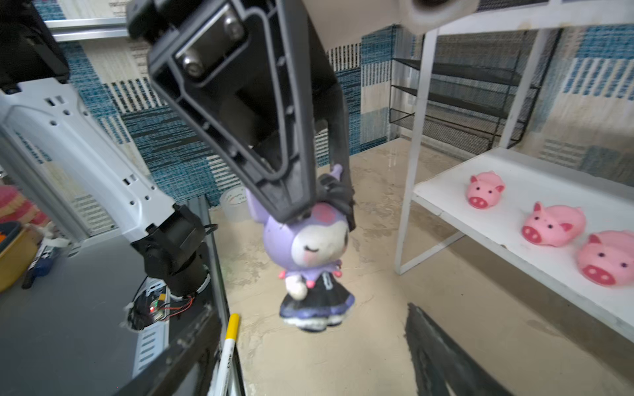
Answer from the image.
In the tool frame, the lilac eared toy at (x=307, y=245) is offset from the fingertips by 1 mm left, 37 mm up and 2 mm forward.
